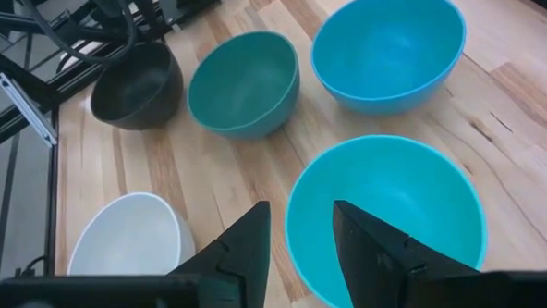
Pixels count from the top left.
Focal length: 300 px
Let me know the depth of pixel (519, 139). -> approx. 29.3 centimetres
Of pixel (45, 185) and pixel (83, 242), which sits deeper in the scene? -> pixel (45, 185)
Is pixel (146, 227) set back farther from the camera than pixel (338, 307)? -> yep
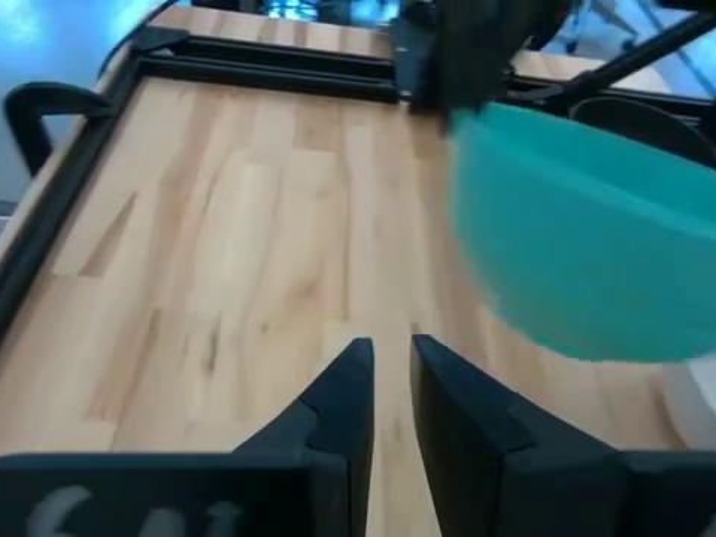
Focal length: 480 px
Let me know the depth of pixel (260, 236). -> approx. 43.3 centimetres
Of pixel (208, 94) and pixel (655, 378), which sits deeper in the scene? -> pixel (208, 94)
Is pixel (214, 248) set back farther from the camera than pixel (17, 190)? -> nope
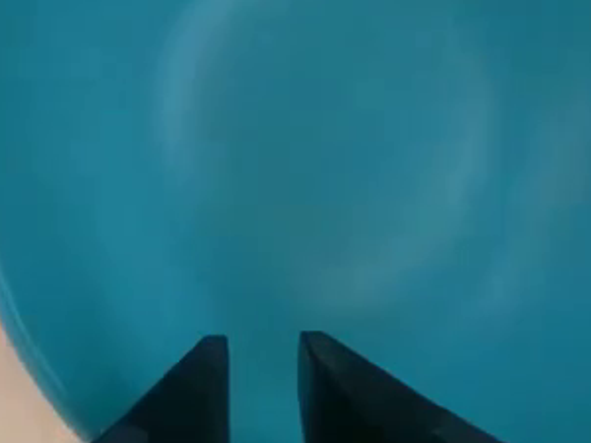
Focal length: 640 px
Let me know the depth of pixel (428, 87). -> approx. 15.6 centimetres
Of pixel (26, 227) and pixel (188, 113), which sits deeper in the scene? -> pixel (188, 113)
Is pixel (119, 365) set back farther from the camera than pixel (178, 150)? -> nope
